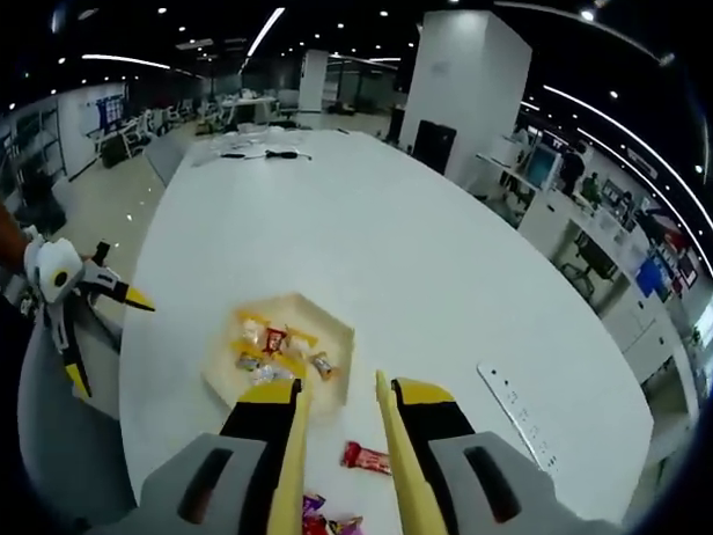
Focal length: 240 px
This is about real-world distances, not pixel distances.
Prompt: What is the direct line distance between the spot at (388, 180) and the spot at (336, 479)? Reply in plain English.
Response: The real-world distance between the spot at (388, 180) and the spot at (336, 479) is approximately 0.922 m.

Prompt: Work out how far the spot at (336, 479) is from the camera's viewpoint. Reply in plain English.
Response: The camera sees the spot at (336, 479) at a depth of 0.211 m.

Prompt: Tell me the distance from the viewpoint to the spot at (241, 435). Reply in plain English.
Response: The estimated depth of the spot at (241, 435) from the camera is 0.057 m.

Prompt: The spot at (388, 180) is less than 0.4 m from camera, true?
Response: no

Prompt: When you look at this picture and think about how far things are from the camera, which would you say is nearer, the spot at (395, 314) or the spot at (458, 125)? Reply in plain English.
Response: Checking the spot at (395, 314) against the spot at (458, 125), the one with less depth is the spot at (395, 314).

Prompt: what depth is the spot at (301, 141) at
Reply in plain English.
Response: In this image, the depth of the spot at (301, 141) is roughly 1.200 m.

